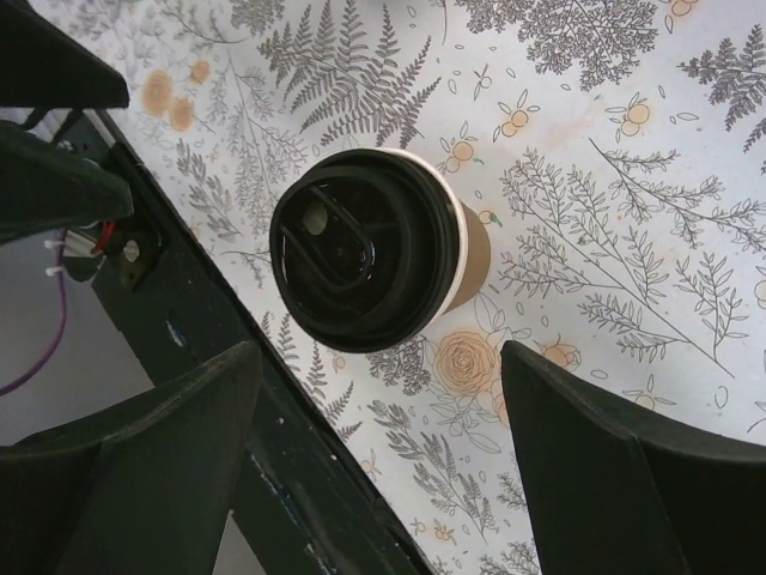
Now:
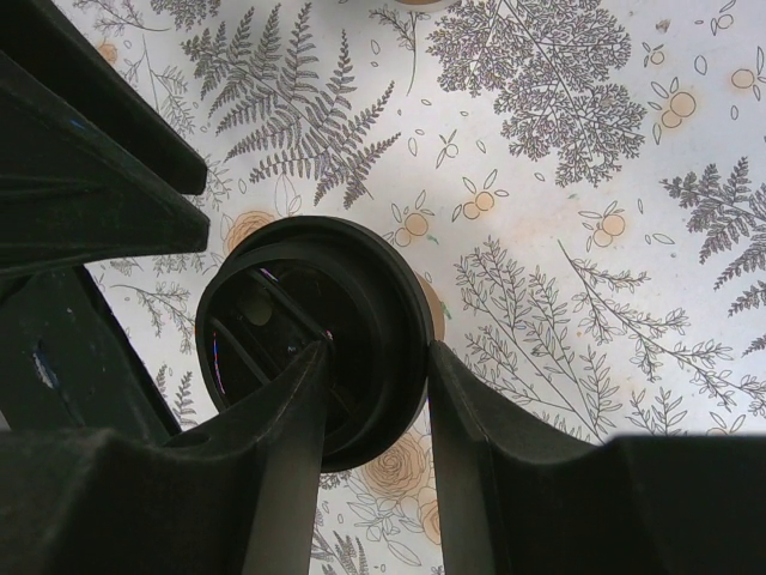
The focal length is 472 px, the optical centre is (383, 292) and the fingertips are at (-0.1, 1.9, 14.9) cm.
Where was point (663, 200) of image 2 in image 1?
[683, 82]
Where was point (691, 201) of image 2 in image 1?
[710, 77]
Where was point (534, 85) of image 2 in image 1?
[551, 10]
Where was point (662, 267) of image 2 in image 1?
[690, 142]
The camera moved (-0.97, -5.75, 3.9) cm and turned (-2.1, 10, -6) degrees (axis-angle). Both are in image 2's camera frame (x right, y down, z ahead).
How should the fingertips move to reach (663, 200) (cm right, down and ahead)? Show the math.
Same point in image 1: (683, 82)
Lens distortion: small
Without the rotation = (683, 82) rotated by (2.1, -10, 6) degrees = (600, 107)
Disparity in y = 107 - 200 = -93 px
Pixels from centre = 107 - 292 = -185 px
Depth = (focal length * move down - pixels from centre * move ahead) / disparity = (472 * (-5.75) - (-185) * 3.9) / (-93) = (-2714 - (-721.5)) / (-93) = -1992.5 / (-93) = 21.4 cm
Right of the camera ~ 12.9 cm
Down from the camera ~ -4.2 cm
From the fingertips = (right, down, depth) - fingertips = (12.9, -4.2, 21.4) - (-0.1, 1.9, 14.9) = (13.0, -6.1, 6.5) cm
Is that point where the fingertips would close? no
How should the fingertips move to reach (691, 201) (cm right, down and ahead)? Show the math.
Same point in image 1: (710, 77)
Lens distortion: small
Without the rotation = (710, 77) rotated by (2.1, -10, 6) degrees = (623, 107)
Disparity in y = 107 - 201 = -94 px
Pixels from centre = 107 - 292 = -185 px
Depth = (focal length * move down - pixels from centre * move ahead) / disparity = (472 * (-5.75) - (-185) * 3.9) / (-94) = (-2714 - (-721.5)) / (-94) = -1992.5 / (-94) = 21.2 cm
Right of the camera ~ 14.0 cm
Down from the camera ~ -4.1 cm
From the fingertips = (right, down, depth) - fingertips = (14.0, -4.1, 21.2) - (-0.1, 1.9, 14.9) = (14.1, -6.0, 6.3) cm
Is that point where the fingertips would close? no
